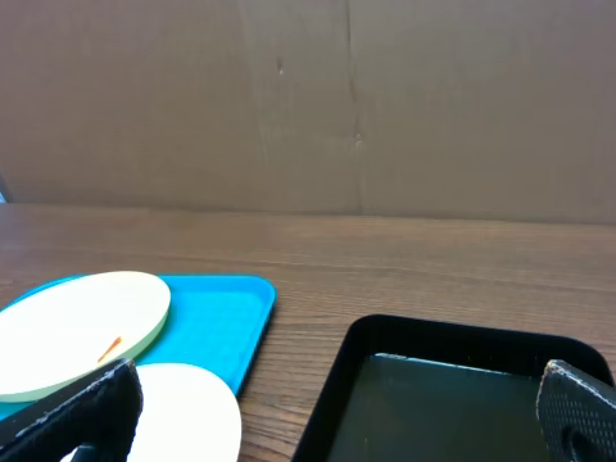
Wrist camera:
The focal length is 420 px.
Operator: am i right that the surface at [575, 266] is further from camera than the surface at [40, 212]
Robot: No
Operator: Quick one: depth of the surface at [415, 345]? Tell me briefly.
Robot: The surface at [415, 345] sits about 33.9 centimetres away.
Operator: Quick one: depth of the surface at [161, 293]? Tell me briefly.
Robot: Around 45.3 centimetres.
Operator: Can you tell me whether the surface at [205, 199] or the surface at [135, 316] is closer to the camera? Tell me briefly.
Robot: The surface at [135, 316] is nearer.
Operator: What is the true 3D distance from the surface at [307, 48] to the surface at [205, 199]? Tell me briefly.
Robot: Estimated: 31.3 centimetres.
